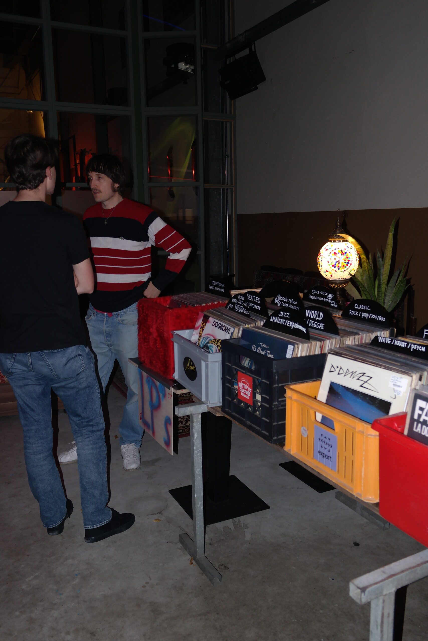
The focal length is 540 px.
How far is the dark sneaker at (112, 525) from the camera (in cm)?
259.7
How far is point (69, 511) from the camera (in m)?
2.578
